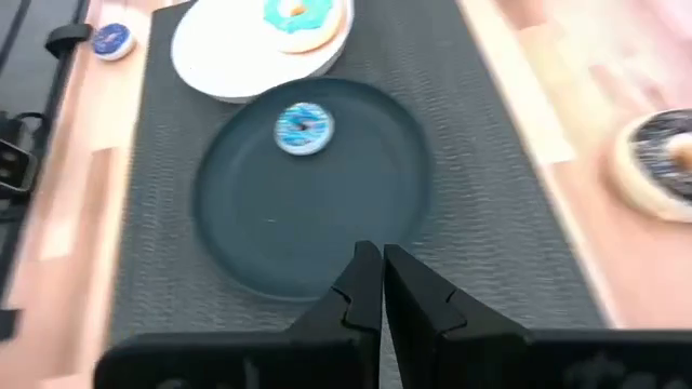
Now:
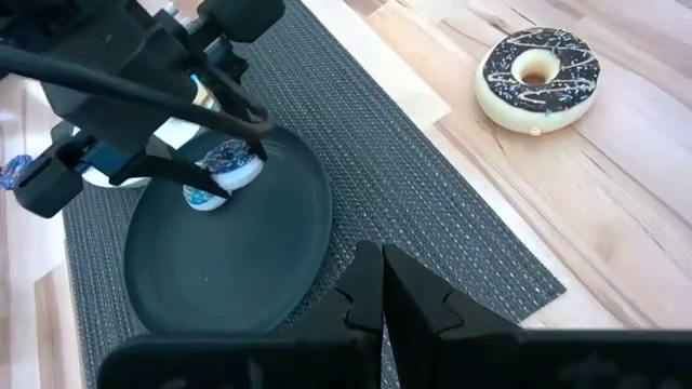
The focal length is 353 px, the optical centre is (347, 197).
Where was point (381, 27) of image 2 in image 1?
[528, 47]
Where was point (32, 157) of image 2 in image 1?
[130, 31]
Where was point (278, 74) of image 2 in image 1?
[406, 49]
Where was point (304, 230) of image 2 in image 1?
[389, 214]
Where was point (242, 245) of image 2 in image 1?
[318, 203]
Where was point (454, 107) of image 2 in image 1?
[580, 157]
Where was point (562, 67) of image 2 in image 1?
out of view
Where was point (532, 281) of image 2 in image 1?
hidden
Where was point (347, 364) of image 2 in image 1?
on the gripper
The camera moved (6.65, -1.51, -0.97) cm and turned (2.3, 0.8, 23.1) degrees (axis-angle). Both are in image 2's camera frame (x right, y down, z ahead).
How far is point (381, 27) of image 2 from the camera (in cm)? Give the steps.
Match in image 1: (528, 47)
Lens distortion: small
With the camera's turn undone = (528, 47) rotated by (-2.3, -0.8, -23.1) degrees = (450, 8)
Parallax in x = 450 − 381 = 69 px
Pixels from centre = 450 − 347 = 103 px
Depth = (focal length × move right − pixels from centre × move ahead) / parallax = (353 × 6.65 − 103 × (-0.97)) / 69 = (2347.45 − (-99.91)) / 69 = 2447.36 / 69 = 35.5 cm
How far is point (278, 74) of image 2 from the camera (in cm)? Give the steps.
Match in image 1: (406, 49)
Lens distortion: small
With the camera's turn undone = (406, 49) rotated by (-2.3, -0.8, -23.1) degrees = (341, 55)
Parallax in x = 341 − 278 = 63 px
Pixels from centre = 341 − 347 = -6 px
Depth = (focal length × move right − pixels from centre × move ahead) / parallax = (353 × 6.65 − (-6) × (-0.97)) / 63 = (2347.45 − 5.82) / 63 = 2341.63 / 63 = 37.2 cm
